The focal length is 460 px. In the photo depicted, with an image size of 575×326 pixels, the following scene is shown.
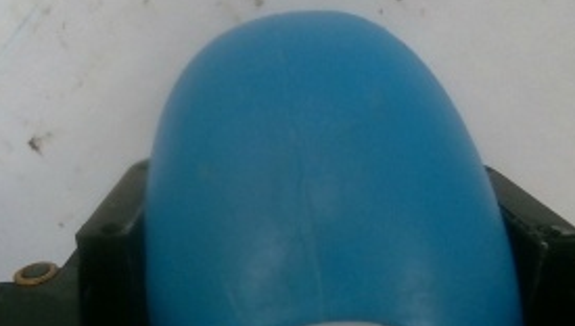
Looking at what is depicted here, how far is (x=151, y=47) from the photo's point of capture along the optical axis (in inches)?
8.22

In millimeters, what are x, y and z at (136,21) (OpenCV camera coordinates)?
(-70, -65, 206)

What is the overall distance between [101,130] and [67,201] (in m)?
0.042

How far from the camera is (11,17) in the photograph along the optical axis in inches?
8.13

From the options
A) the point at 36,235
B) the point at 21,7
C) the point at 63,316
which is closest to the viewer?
the point at 63,316

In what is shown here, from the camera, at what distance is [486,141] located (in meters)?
0.216

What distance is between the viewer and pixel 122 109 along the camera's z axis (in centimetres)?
21.5

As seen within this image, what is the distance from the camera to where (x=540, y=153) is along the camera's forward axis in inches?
8.56

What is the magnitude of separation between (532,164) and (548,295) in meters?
0.161

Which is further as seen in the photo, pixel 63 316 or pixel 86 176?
pixel 86 176

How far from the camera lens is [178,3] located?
204mm

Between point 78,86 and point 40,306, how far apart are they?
17.3 centimetres

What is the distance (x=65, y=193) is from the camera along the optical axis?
0.740ft

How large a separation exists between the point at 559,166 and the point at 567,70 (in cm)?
4.4

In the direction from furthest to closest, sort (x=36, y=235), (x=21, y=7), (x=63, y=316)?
(x=36, y=235) > (x=21, y=7) > (x=63, y=316)

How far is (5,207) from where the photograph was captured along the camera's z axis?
227 mm

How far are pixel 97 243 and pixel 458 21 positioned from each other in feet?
0.611

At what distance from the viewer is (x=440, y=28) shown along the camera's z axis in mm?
205

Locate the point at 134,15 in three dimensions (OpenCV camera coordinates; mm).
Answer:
(-70, -68, 206)

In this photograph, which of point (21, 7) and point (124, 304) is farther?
point (21, 7)

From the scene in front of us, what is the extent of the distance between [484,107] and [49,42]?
0.672 feet

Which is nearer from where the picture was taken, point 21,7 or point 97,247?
point 97,247

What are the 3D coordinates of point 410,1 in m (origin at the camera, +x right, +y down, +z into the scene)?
(0.054, -0.071, 0.203)
